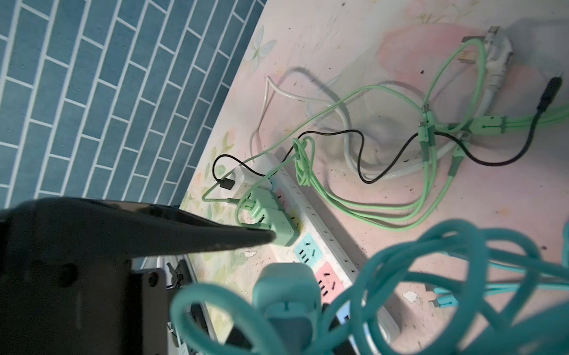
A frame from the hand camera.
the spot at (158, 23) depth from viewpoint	52.1 cm
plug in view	Y
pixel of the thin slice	not in this picture
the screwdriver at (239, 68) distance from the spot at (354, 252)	no screwdriver in this image
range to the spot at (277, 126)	43.0 cm
